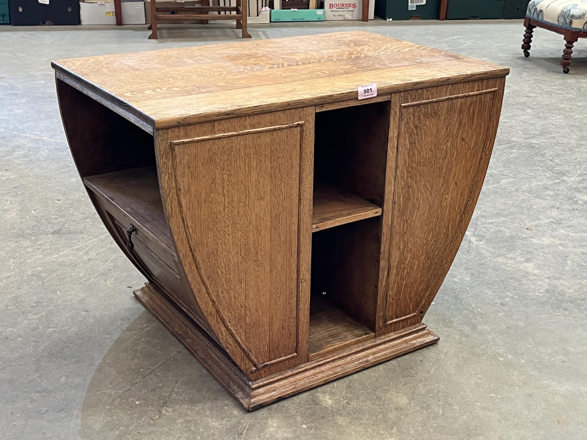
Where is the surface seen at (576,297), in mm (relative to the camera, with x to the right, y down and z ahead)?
(1008, 276, 2344)

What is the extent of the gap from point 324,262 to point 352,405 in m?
0.49

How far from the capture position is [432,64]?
6.07 feet

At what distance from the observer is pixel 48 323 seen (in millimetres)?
2162

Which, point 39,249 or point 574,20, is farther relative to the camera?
point 574,20

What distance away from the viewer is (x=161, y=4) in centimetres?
665

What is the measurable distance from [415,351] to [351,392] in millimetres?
295

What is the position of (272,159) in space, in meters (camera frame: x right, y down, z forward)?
(-0.05, -0.14, 1.55)

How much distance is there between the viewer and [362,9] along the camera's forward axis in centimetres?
746

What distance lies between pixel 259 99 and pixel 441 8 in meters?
6.63

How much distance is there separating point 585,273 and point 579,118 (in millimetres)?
2131

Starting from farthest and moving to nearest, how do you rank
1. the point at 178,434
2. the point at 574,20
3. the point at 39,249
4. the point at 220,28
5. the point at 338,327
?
1. the point at 220,28
2. the point at 574,20
3. the point at 39,249
4. the point at 338,327
5. the point at 178,434

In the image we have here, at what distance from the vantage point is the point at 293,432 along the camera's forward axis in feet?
5.62

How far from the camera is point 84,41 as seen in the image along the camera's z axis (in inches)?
241

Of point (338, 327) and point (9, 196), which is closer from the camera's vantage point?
point (338, 327)

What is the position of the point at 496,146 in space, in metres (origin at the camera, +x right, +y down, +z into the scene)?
(1.18, -0.43, 3.82)

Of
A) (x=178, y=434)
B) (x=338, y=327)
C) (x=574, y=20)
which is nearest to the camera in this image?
(x=178, y=434)

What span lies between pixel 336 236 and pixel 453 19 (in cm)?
632

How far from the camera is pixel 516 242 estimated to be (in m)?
2.72

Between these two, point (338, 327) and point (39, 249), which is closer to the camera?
point (338, 327)

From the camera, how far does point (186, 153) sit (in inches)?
56.1

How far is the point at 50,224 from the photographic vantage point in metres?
2.82

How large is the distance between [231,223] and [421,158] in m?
0.57
